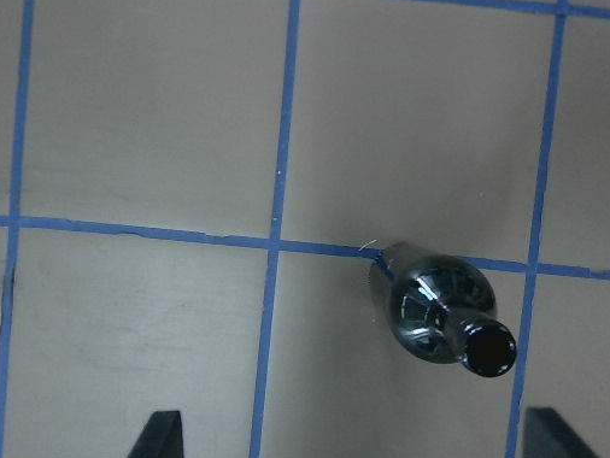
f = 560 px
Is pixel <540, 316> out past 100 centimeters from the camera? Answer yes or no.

No

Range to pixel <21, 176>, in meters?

The depth is 0.514 meters.

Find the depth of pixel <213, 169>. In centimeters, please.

51.5 centimeters from the camera.

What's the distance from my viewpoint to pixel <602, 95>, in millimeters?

Approximately 512 millimeters.

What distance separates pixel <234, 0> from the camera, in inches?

It's roughly 19.9 inches from the lens.

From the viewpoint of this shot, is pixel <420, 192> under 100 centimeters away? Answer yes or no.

Yes

